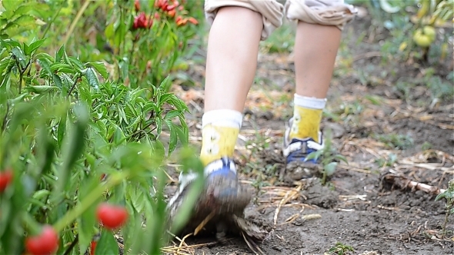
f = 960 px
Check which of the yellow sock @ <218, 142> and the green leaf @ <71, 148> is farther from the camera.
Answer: The yellow sock
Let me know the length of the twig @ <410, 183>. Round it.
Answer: 0.1 meters
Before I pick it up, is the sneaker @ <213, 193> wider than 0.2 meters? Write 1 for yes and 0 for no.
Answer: 0
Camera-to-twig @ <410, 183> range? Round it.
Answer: 1.7 meters
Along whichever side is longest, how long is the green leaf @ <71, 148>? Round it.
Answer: 0.1 meters
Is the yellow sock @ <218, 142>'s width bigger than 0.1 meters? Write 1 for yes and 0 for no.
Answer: 0
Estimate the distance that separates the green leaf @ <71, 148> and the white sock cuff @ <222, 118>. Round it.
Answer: 0.5 meters
